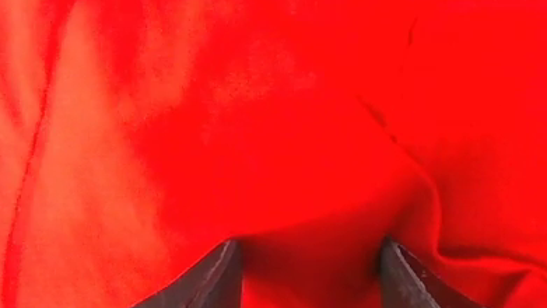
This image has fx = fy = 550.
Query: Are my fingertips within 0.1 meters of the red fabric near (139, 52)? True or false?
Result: True
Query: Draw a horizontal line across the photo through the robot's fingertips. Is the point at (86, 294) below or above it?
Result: Below
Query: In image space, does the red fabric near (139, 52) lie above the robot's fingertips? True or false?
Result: True
